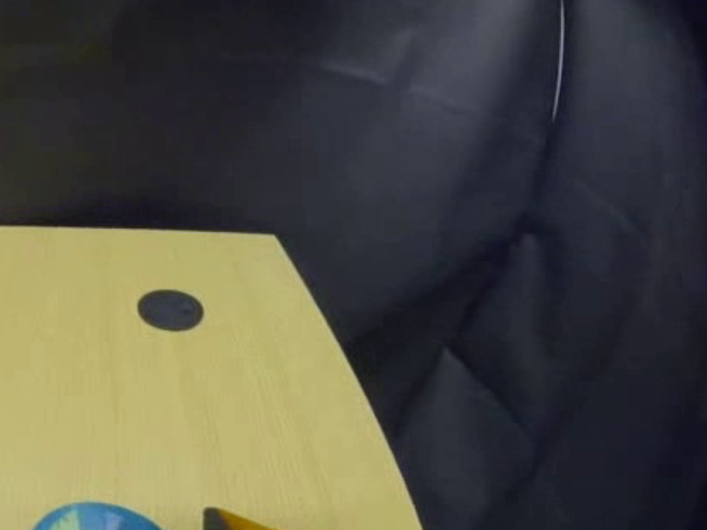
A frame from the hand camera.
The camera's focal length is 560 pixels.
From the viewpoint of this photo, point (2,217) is 17.6 in away.
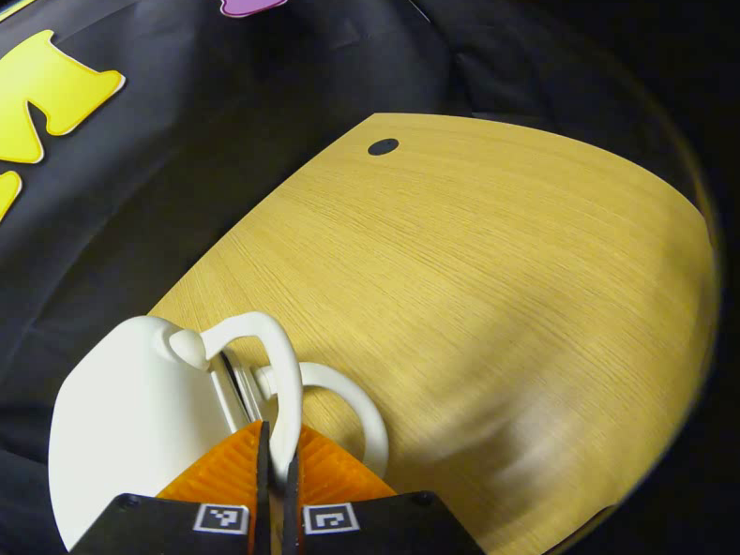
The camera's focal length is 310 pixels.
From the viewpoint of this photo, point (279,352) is 4.7 in away.
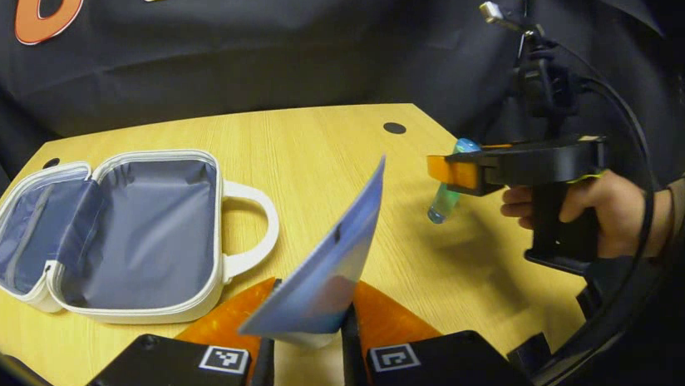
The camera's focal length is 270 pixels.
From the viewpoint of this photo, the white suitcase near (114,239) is 10.6 in away.
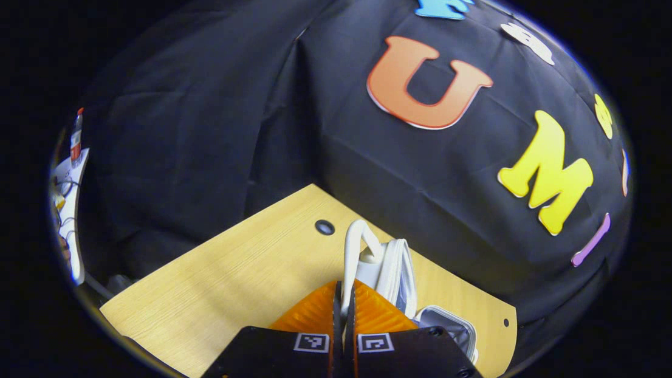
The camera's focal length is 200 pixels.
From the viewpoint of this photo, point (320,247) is 17.0 in away.
